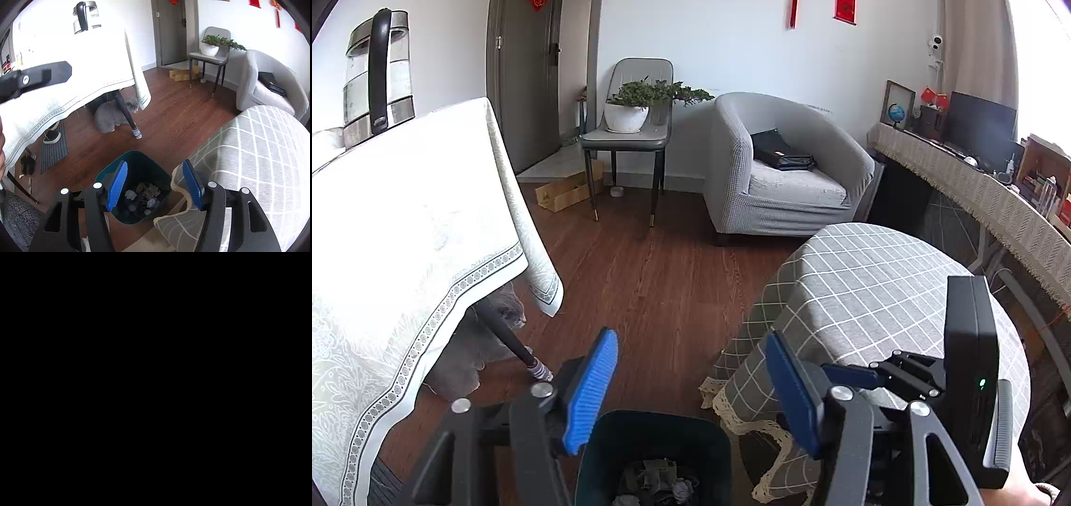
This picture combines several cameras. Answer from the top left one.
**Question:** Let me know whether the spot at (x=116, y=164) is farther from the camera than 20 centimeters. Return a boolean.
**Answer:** True

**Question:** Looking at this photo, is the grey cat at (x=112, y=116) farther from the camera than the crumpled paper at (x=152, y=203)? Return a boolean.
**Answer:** True

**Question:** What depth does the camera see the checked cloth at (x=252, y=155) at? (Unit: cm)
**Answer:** 12.2

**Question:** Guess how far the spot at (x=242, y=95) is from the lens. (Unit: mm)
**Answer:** 743

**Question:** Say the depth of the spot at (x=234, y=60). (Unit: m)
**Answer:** 1.024

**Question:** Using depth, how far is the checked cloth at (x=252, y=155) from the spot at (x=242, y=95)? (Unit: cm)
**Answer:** 90.9

